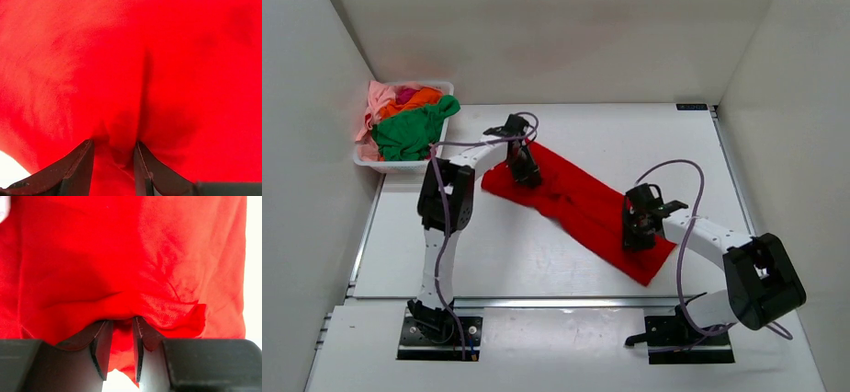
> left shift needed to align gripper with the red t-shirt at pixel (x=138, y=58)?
No
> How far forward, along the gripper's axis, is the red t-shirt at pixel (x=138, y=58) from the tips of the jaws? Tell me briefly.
Roughly 2.2 cm ahead of the tips.
